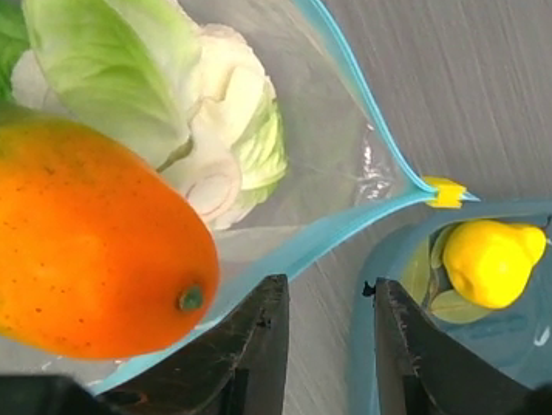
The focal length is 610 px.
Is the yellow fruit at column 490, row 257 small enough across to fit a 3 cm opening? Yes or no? no
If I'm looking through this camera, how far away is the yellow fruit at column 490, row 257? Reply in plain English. Estimated at 48.3 cm.
